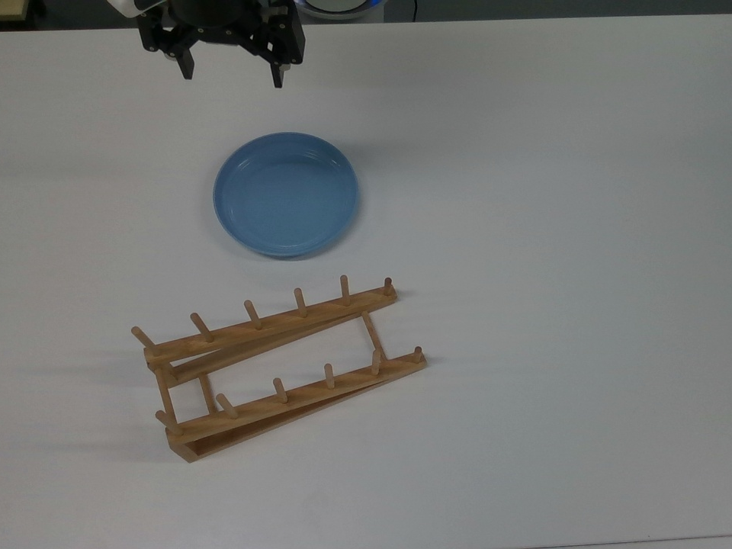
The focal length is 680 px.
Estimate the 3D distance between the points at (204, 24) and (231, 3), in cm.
3.1
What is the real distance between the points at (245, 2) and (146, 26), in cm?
11.0
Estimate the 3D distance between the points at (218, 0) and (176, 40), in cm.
10.8
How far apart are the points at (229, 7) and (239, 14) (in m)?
0.017
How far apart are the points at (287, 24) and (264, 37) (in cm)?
4.6
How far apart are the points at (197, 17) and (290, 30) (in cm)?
8.4
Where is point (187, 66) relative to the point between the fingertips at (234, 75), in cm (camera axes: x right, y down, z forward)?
-4.3, -0.3, -1.8
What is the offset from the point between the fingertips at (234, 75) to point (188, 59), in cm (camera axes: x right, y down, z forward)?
-4.2, -1.1, -1.7
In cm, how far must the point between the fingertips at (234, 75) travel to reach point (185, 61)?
5.1
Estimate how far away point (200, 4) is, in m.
0.556
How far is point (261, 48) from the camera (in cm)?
64.0
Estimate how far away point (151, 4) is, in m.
0.515
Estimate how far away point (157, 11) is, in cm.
61.4
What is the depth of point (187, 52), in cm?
68.3
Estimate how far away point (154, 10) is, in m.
0.615
